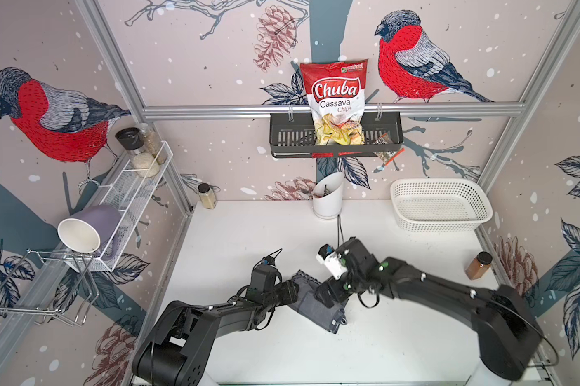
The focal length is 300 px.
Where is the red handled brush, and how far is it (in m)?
(381, 168), 1.178 m
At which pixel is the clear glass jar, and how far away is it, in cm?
(153, 144), 86.9 cm
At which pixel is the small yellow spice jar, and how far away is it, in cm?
(207, 195), 118.3 cm
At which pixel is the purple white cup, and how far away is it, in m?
(84, 232), 0.619 m
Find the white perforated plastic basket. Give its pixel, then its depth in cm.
(421, 204), 123.1 cm
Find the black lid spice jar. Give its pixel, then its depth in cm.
(132, 139), 79.1 cm
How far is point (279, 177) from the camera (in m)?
1.192
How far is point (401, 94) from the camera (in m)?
0.951
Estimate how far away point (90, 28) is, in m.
0.757
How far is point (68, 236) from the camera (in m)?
0.624
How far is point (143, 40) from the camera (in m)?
0.806
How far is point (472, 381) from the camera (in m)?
0.614
